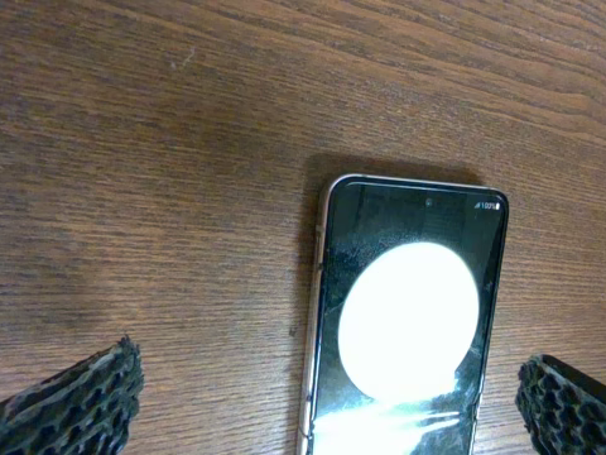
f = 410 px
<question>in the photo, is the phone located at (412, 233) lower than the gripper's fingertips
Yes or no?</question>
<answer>No.</answer>
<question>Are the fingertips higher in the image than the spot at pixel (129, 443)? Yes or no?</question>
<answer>Yes.</answer>
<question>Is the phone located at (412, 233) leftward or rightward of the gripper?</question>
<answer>Right.</answer>
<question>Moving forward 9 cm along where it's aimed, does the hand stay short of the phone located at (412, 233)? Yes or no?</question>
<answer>No.</answer>
